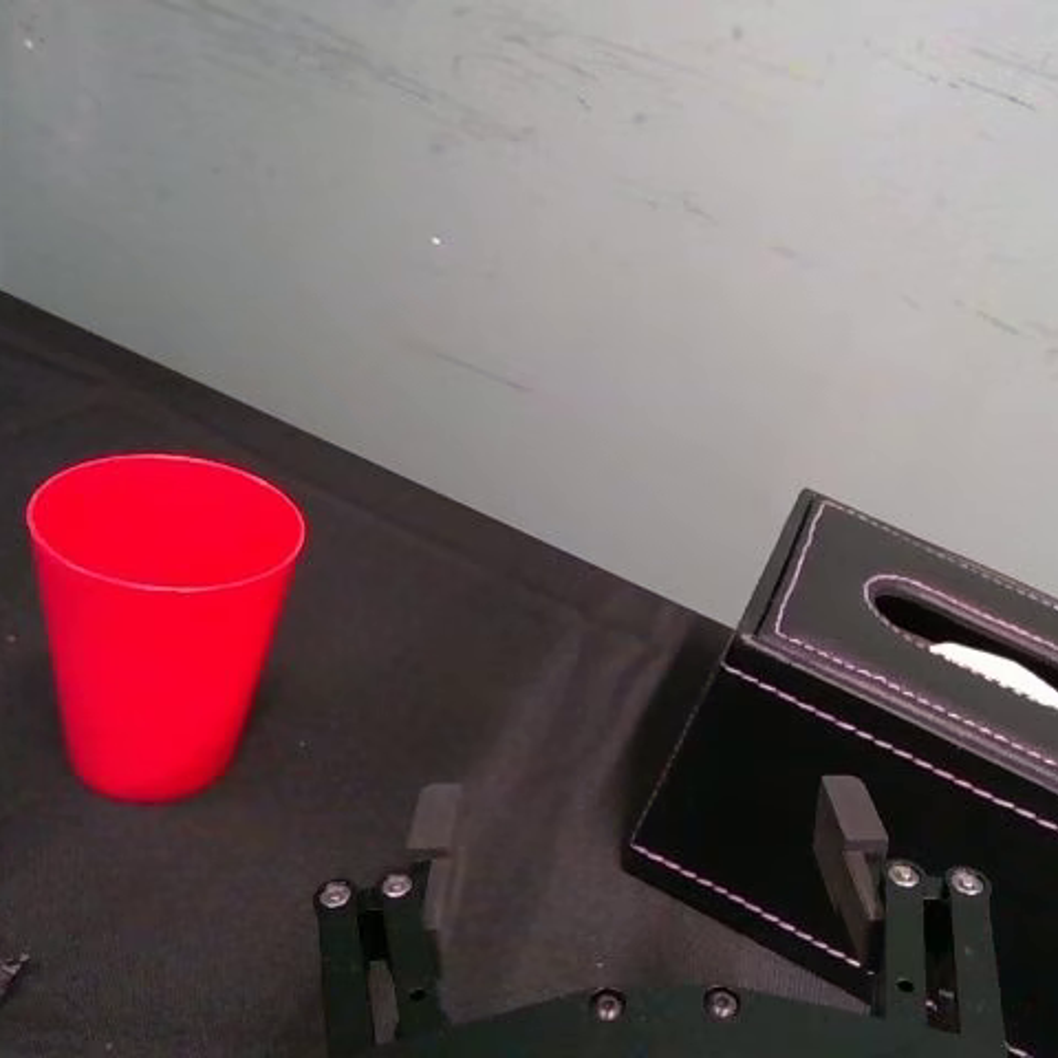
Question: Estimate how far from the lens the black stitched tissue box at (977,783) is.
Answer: roughly 21.7 centimeters

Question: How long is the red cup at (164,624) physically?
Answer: roughly 9.5 centimeters

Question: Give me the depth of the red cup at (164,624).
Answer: roughly 20.1 centimeters

